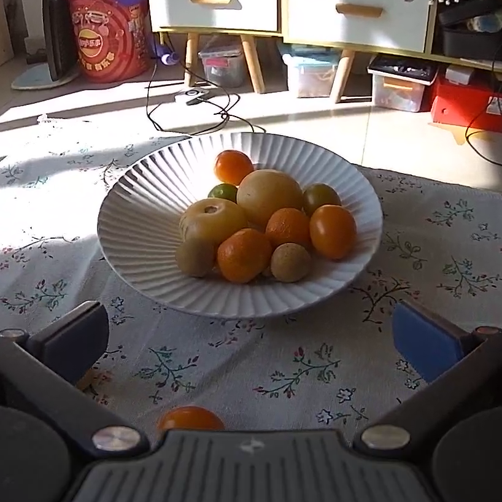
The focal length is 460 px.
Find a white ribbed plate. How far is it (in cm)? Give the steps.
Pixel: (143, 224)
Edge pixels: (96, 225), (383, 225)
Span in pixels = 383 - 96 = 287 px
Actual span ≈ 20.4 cm
Distance from the camera = focal length * actual span / span in pixels = 460 * 20.4 / 287 = 32.7 cm
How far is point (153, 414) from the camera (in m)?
0.241
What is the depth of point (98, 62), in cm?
138.3
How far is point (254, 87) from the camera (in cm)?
130.1
